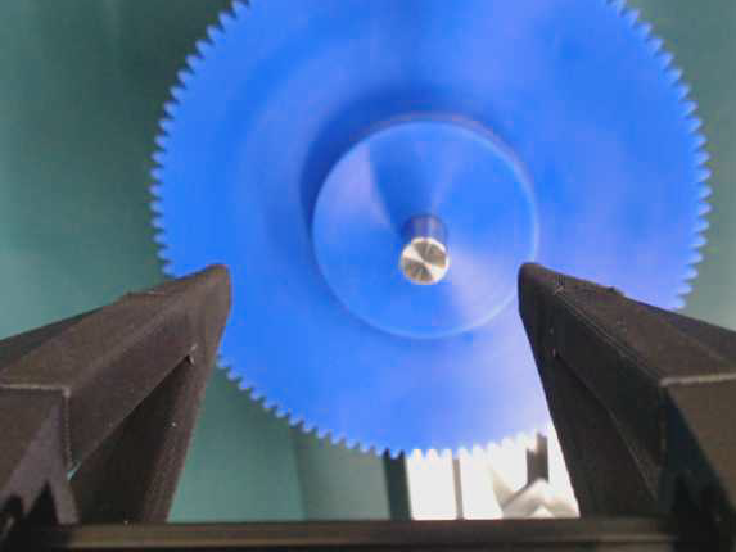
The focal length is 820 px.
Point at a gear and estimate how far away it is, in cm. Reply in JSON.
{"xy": [415, 118], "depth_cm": 21.5}
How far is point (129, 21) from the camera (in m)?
0.27
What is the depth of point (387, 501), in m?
0.32
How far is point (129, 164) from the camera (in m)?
0.29
